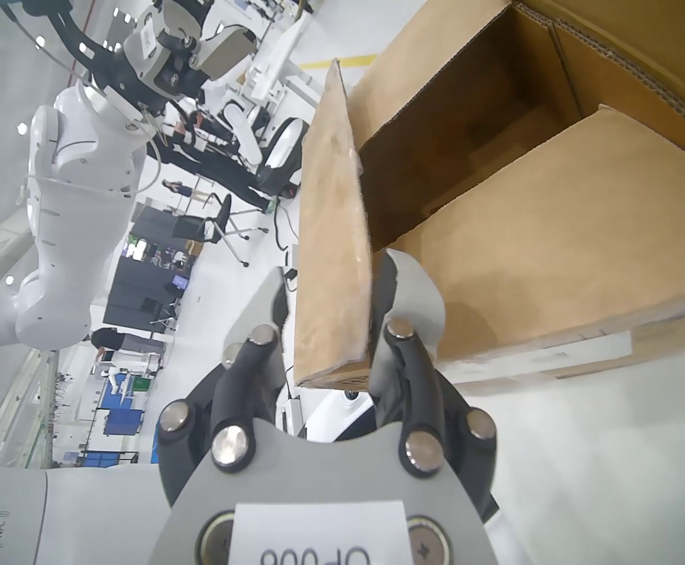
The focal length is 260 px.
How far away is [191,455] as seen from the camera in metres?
0.06

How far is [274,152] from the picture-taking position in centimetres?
213.3

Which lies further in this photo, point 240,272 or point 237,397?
point 240,272

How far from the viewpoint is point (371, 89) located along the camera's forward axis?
225mm

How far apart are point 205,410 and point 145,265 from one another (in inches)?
200.68

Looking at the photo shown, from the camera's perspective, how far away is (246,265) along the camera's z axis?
286.6 centimetres

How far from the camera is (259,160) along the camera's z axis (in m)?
2.19

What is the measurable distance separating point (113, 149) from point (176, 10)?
0.15 metres

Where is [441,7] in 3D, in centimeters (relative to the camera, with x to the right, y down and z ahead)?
(8.5, -20.5, 17.3)

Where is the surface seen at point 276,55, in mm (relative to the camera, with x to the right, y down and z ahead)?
(-382, -1610, 1760)

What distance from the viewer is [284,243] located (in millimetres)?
2256

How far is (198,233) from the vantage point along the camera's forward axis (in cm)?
259.1

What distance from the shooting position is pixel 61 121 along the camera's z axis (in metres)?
0.24

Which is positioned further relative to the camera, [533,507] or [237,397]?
[533,507]

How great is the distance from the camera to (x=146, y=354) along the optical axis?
13.102ft

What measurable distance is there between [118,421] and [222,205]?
141.70 inches

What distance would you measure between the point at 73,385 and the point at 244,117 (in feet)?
14.11

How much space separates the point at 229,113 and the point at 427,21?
7.509ft

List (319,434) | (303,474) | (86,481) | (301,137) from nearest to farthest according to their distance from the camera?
(303,474)
(86,481)
(319,434)
(301,137)

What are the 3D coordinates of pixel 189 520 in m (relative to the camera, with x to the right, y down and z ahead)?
(-0.027, 0.047, 0.047)

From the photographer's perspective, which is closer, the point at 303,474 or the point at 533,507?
the point at 303,474

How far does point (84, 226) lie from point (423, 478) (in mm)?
430

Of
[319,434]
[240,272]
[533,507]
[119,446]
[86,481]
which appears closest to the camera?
[533,507]
